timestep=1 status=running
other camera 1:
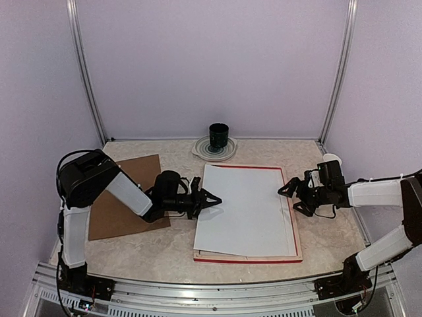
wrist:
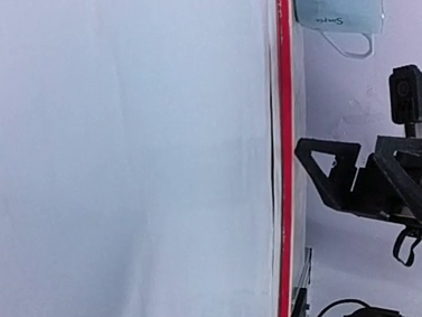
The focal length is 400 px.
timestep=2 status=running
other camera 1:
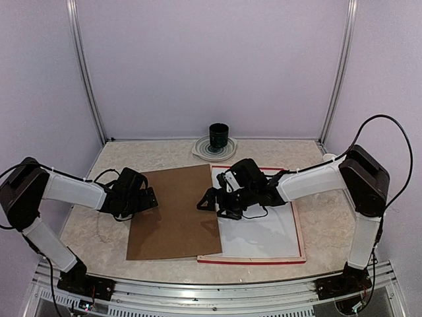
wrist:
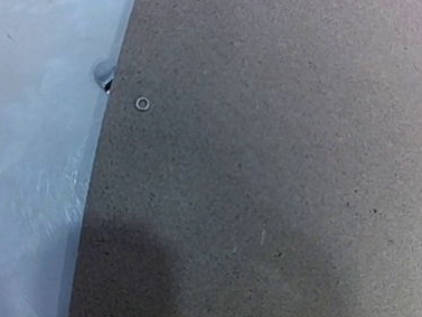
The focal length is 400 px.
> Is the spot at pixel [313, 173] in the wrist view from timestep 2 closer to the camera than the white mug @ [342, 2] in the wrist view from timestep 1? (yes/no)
Yes.
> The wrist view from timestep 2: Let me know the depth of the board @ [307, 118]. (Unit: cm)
12.4 cm.
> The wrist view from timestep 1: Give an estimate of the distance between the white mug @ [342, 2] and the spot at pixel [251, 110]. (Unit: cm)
28.4 cm.
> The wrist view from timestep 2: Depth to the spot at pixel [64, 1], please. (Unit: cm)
11.9 cm.
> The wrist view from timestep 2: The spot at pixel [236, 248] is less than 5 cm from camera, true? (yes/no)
No.
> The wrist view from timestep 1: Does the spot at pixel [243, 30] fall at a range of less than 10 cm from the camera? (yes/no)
No.
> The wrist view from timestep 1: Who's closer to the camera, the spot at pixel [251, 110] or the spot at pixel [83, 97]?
The spot at pixel [83, 97].
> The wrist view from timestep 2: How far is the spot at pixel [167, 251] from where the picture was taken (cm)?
10.7 cm.
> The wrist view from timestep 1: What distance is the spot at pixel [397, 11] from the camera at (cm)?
56.8 cm.
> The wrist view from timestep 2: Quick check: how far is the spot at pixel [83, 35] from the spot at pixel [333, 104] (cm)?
8.4 cm.
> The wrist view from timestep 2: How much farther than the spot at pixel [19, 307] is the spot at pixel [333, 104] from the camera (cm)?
2.9 cm.
